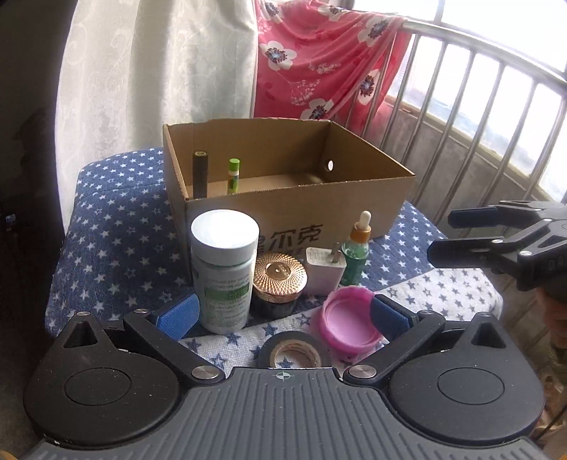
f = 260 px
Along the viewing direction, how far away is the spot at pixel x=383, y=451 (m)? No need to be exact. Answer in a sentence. Its depth is about 0.04 m.
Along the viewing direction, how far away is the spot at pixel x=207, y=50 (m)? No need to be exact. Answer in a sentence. Its depth is about 0.84 m.
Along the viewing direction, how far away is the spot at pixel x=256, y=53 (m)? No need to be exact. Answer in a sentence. Its depth is about 0.98 m.
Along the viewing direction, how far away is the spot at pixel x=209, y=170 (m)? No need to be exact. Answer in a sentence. Its depth is about 0.40 m.
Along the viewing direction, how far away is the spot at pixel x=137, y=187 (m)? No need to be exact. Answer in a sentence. Its depth is about 0.40 m.
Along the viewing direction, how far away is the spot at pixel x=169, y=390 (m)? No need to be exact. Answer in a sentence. Its depth is about 0.05 m.
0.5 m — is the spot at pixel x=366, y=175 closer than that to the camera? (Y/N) Y
